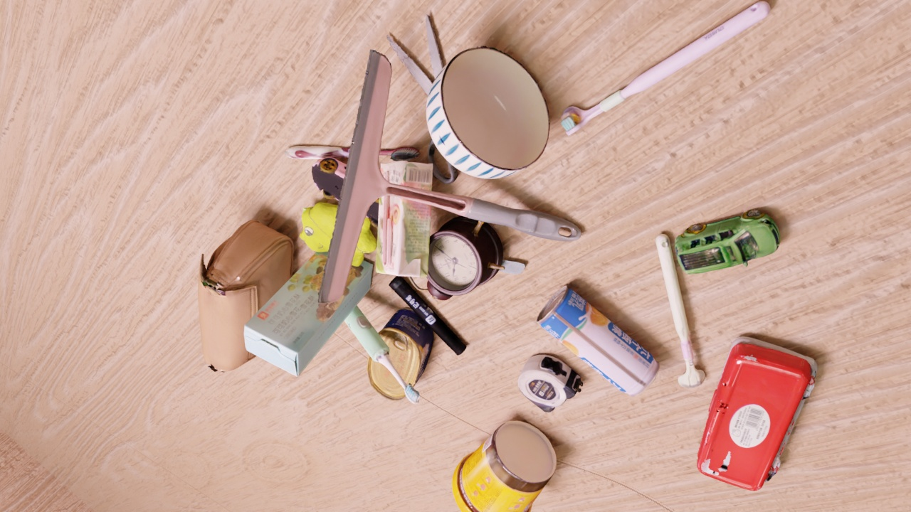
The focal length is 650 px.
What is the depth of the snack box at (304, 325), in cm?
81.0
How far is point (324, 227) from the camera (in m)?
0.801
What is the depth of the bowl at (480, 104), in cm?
59.6
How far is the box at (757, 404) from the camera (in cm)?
69.6
